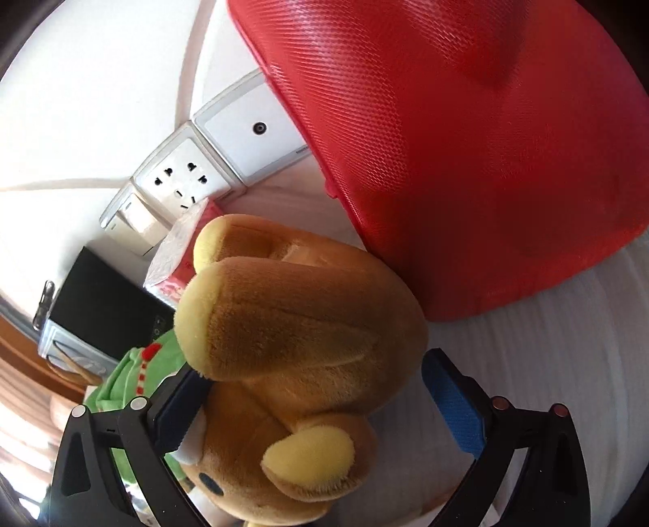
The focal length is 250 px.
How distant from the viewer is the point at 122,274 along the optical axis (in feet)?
0.819

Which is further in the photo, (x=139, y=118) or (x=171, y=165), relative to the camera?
(x=171, y=165)

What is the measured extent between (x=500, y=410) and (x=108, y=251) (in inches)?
14.29

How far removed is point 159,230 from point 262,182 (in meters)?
0.115

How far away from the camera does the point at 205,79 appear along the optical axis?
0.379 ft

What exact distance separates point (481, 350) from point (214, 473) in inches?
6.34

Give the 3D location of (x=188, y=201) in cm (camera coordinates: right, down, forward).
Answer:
(-11.5, -6.4, 19.0)

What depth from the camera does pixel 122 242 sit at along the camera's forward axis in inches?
8.65

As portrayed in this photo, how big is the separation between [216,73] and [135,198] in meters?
0.129

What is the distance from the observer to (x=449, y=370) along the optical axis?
8.6 cm

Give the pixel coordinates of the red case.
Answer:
(467, 142)

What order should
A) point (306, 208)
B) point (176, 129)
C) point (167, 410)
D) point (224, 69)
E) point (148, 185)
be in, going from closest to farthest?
point (167, 410), point (224, 69), point (176, 129), point (148, 185), point (306, 208)

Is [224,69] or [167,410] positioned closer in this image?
[167,410]

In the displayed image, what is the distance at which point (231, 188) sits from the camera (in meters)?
0.190

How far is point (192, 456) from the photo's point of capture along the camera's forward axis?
0.067 meters

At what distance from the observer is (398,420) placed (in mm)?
130

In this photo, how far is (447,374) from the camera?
84mm

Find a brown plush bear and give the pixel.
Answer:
(292, 324)

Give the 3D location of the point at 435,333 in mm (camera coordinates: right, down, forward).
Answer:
(78, 40, 153)
